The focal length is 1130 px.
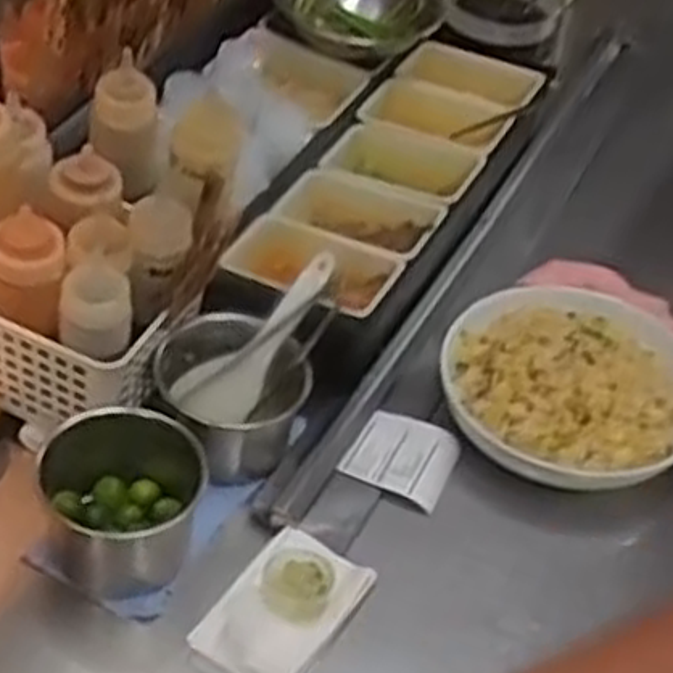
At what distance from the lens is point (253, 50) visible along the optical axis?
3.699 feet

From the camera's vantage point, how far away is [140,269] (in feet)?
2.862

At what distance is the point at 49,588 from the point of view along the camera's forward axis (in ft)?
2.596

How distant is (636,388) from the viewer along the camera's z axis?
3.057 ft

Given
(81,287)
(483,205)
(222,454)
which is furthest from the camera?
(483,205)

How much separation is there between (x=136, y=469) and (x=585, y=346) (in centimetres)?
37.4

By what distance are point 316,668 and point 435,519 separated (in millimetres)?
167

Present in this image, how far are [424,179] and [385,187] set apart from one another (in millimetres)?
45

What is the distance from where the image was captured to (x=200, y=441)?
839 millimetres

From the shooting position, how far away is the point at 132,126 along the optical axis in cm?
91.5

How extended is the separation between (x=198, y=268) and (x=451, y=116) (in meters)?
0.408

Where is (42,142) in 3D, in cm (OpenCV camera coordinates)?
(-22.6, -14.7, 87.4)

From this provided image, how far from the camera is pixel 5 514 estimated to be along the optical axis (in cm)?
84.3

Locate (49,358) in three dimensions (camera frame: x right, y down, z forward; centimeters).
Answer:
(-21.1, 1.6, 82.0)

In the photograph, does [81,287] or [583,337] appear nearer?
[81,287]

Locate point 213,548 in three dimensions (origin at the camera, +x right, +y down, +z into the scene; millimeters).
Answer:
(-96, 166, 868)

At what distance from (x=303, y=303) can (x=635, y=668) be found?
50.7cm

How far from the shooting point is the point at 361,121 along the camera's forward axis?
3.645 feet

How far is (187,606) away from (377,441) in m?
0.203

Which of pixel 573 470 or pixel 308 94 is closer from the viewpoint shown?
pixel 573 470

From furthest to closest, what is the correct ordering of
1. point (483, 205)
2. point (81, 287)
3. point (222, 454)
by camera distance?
point (483, 205), point (222, 454), point (81, 287)

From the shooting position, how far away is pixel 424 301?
106.0 cm

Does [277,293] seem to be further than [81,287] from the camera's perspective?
Yes
